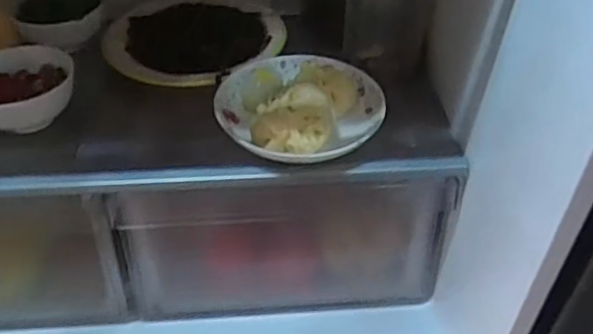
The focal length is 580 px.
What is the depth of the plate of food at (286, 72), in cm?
60.2
